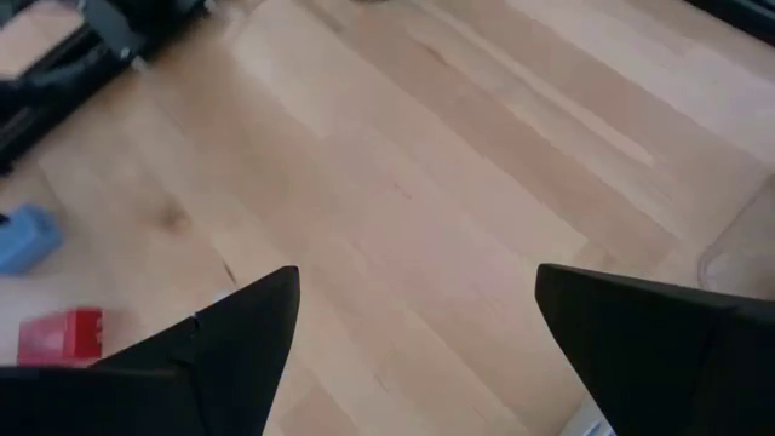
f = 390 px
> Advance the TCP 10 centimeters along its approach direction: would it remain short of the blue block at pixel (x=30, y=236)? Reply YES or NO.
YES
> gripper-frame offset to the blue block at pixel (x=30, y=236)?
You'd move 353 millimeters left, 94 millimeters down and 247 millimeters forward.
